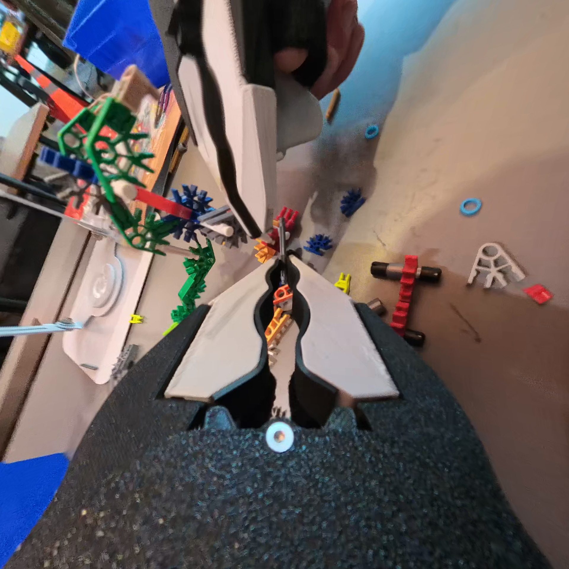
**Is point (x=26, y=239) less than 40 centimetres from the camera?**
no

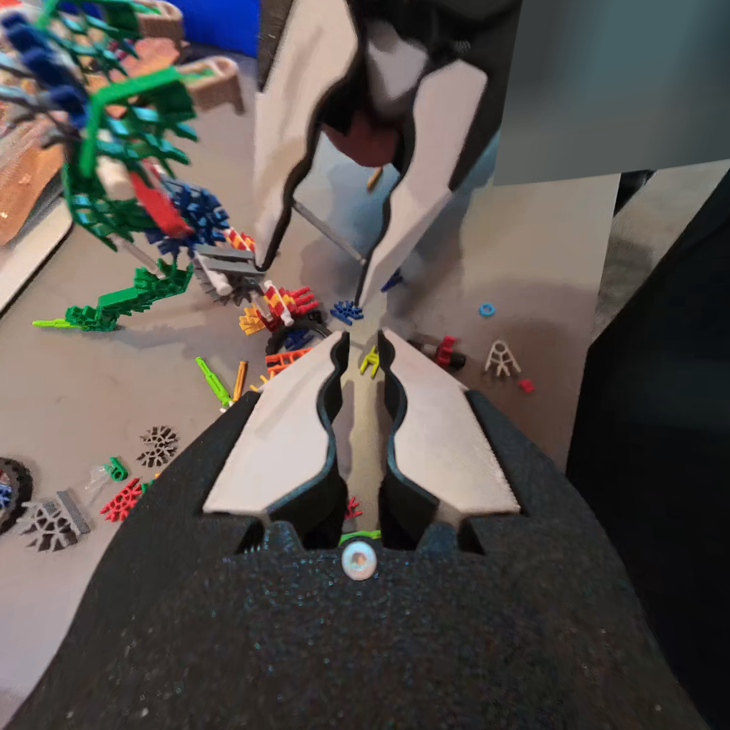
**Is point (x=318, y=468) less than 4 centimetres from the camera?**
no

